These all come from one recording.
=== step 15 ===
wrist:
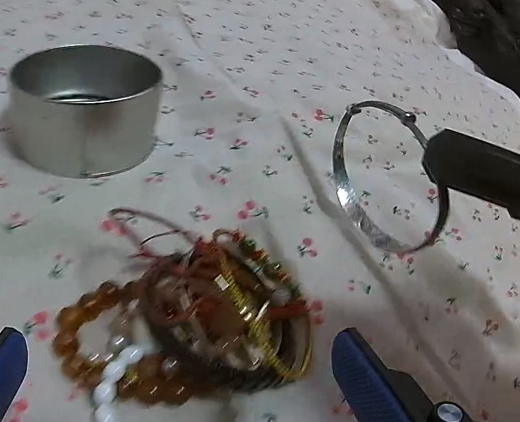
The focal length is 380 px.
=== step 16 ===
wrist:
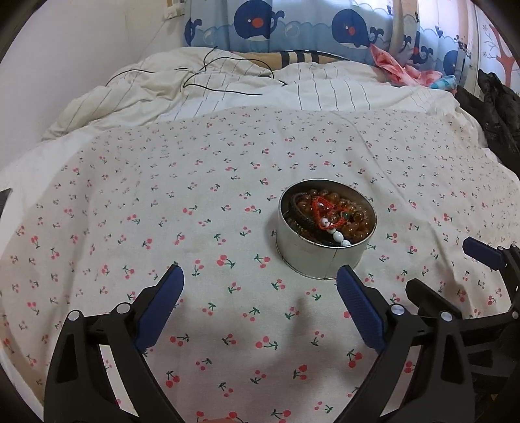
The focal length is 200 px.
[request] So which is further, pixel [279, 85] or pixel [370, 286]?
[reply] pixel [279, 85]
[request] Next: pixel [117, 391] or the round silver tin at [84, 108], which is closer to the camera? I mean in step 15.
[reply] pixel [117, 391]
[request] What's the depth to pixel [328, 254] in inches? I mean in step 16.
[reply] 6.0 inches
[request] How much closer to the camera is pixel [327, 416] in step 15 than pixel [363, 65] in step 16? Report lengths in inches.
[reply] 19.7 inches
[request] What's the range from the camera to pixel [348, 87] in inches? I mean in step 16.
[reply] 19.2 inches
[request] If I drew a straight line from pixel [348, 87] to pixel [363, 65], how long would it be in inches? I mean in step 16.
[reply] 16.0 inches
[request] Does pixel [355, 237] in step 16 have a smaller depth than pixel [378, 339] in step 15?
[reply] yep
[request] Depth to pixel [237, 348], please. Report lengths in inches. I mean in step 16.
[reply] 5.5 inches
